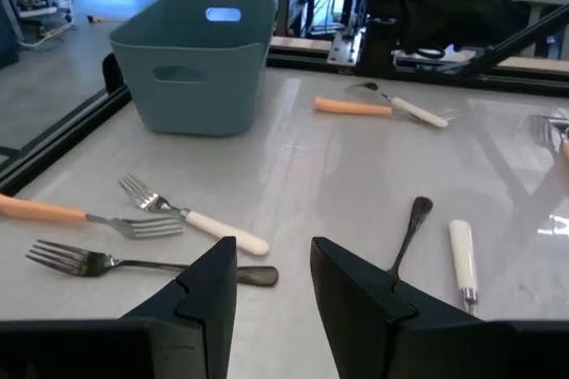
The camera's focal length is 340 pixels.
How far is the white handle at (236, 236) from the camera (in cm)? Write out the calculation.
True size ≈ 8.8 cm
Edge pixels: (188, 213), (268, 252)
Apparent size = √((268 - 188)² + (252 - 213)²) = 89 px
Distance = focal length × true size / apparent size = 340 × 8.8 / 89 = 33.6 cm
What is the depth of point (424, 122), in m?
0.491
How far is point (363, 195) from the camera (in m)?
0.375
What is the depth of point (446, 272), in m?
0.301
